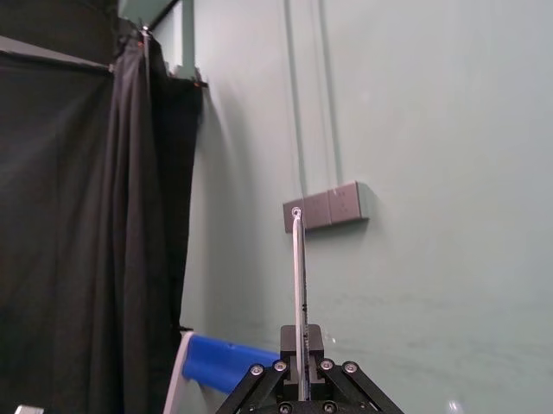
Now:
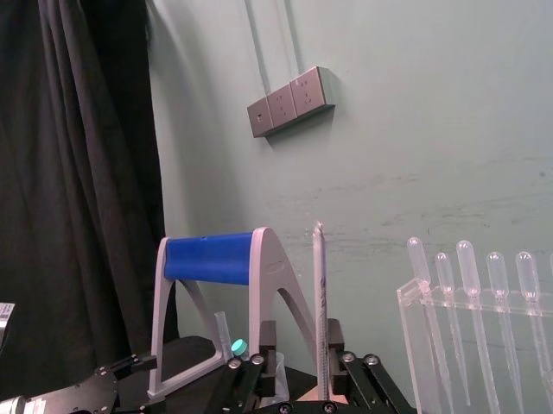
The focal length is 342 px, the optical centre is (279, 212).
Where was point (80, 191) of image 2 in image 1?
[111, 258]
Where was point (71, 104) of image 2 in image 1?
[121, 178]
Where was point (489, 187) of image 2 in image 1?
[523, 331]
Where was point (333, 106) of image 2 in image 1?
[368, 219]
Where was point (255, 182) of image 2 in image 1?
[280, 274]
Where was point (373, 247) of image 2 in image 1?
[396, 367]
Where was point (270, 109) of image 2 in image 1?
[306, 210]
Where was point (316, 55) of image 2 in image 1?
[355, 171]
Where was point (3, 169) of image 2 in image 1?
[46, 228]
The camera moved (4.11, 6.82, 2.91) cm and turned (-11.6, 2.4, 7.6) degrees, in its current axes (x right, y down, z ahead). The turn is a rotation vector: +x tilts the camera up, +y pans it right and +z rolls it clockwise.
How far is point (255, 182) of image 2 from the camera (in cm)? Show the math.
Same point in image 1: (280, 274)
Lens distortion: small
Without the rotation = (280, 274) rotated by (11.6, -2.4, -7.6) degrees = (269, 205)
Shift in y = 205 - 182 = 23 px
Pixels from centre = 205 - 212 = -7 px
Depth = (focal length × move down - pixels from centre × move ahead) / shift = (342 × 6.82 - (-7) × 2.91) / 23 = (2332.44 - (-20.37)) / 23 = 2352.81 / 23 = 102.3 cm
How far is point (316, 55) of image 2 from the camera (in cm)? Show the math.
Same point in image 1: (355, 171)
Lens distortion: small
Without the rotation = (355, 171) rotated by (11.6, -2.4, -7.6) degrees = (332, 89)
Shift in y = 89 - 55 = 34 px
Pixels from centre = 89 - 212 = -123 px
Depth = (focal length × move down - pixels from centre × move ahead) / shift = (342 × 6.82 - (-123) × 2.91) / 34 = (2332.44 - (-357.93)) / 34 = 2690.37 / 34 = 79.1 cm
